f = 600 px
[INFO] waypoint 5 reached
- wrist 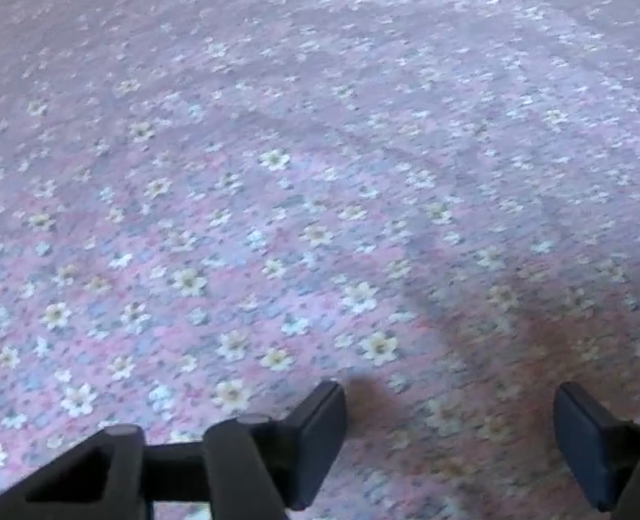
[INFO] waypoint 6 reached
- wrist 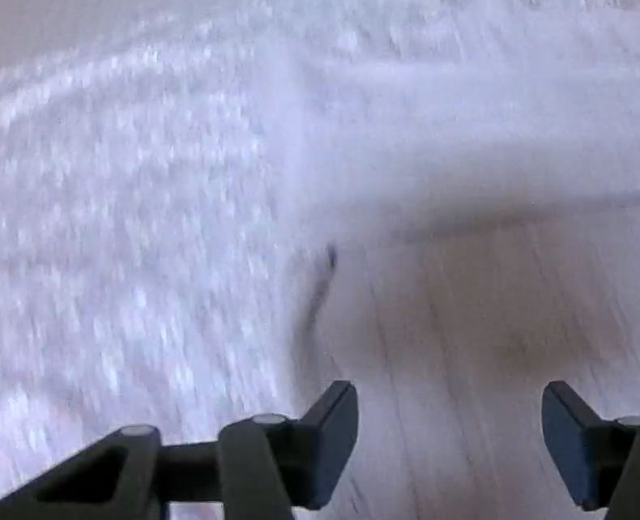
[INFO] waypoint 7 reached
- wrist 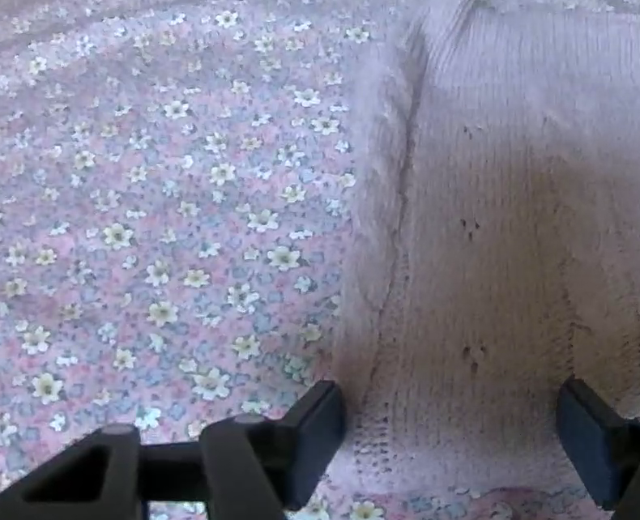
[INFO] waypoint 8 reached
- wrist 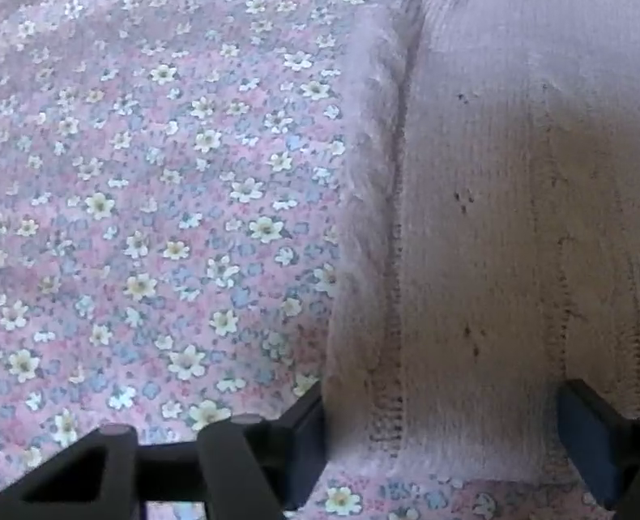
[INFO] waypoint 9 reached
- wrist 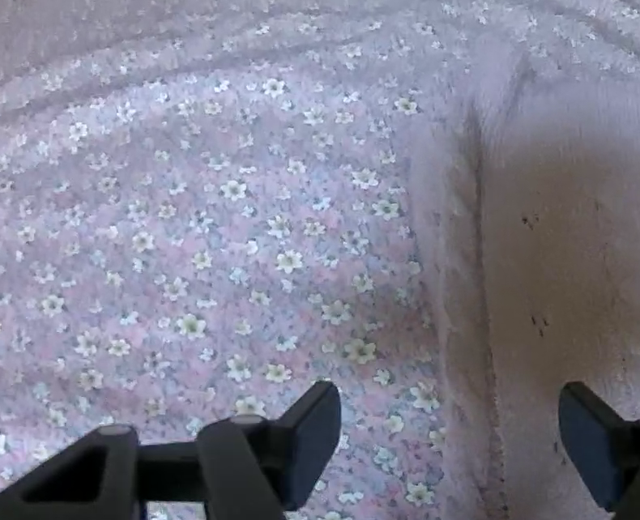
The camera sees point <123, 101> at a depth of 33.0 cm.
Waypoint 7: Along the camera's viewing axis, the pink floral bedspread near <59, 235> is 23.2 cm out.
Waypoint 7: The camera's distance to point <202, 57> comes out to 29.3 cm.
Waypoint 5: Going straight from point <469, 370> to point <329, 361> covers 4.4 cm.
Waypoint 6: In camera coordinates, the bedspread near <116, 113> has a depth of 37.3 cm.
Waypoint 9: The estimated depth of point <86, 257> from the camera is 26.9 cm.
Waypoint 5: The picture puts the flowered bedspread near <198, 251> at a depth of 21.9 cm.
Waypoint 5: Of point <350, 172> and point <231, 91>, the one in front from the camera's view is point <350, 172>.
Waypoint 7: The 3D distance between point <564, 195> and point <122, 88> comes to 21.6 cm.
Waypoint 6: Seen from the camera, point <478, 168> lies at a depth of 30.1 cm.
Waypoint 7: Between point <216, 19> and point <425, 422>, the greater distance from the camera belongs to point <216, 19>.
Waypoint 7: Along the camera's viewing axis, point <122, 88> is 28.6 cm out.
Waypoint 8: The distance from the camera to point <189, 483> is 9.6 cm.
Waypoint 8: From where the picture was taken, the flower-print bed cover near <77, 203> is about 22.2 cm away.
